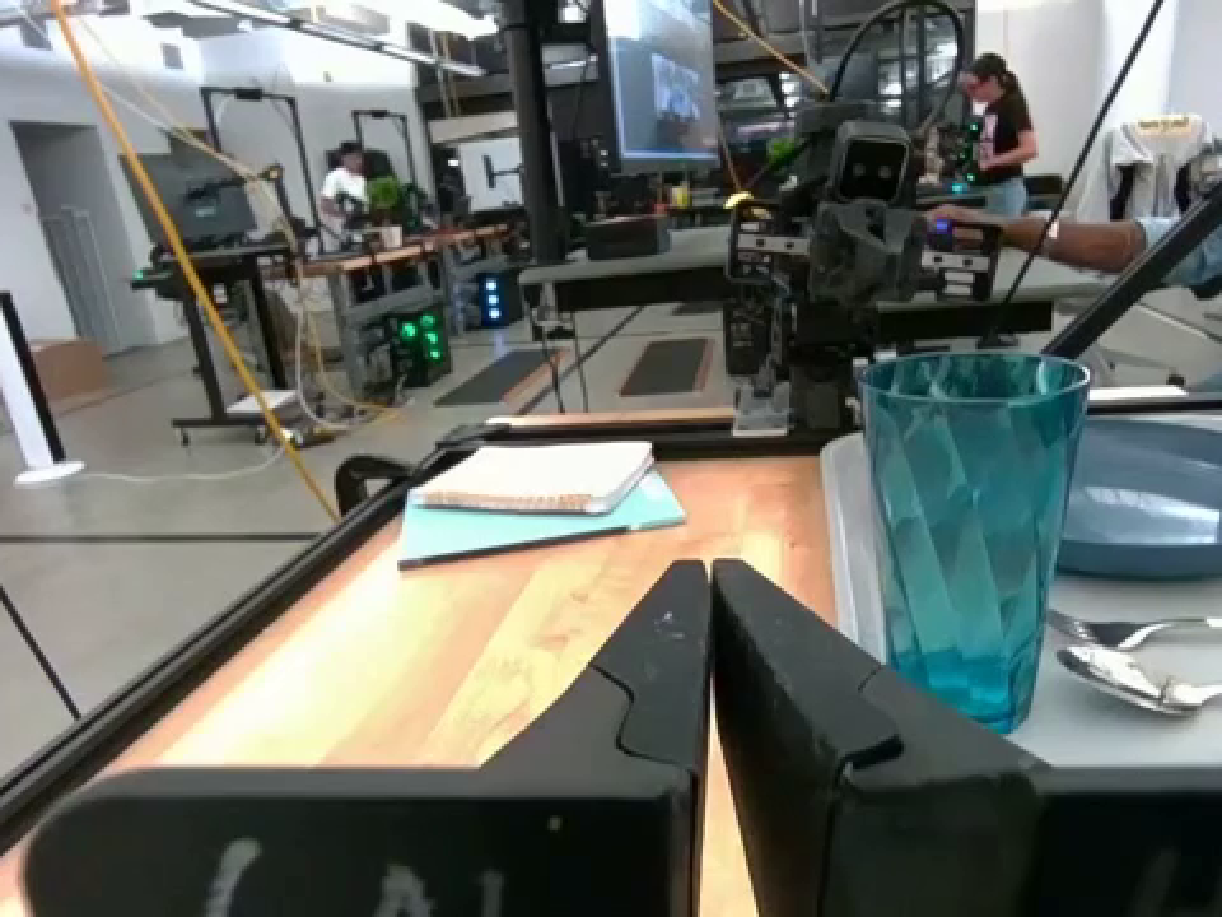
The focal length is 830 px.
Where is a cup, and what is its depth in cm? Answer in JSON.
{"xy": [973, 416], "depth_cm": 31.5}
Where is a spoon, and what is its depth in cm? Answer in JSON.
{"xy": [1098, 663], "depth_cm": 38.5}
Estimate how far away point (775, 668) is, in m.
0.076
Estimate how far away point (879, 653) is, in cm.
43.4
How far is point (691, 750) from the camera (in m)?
0.062
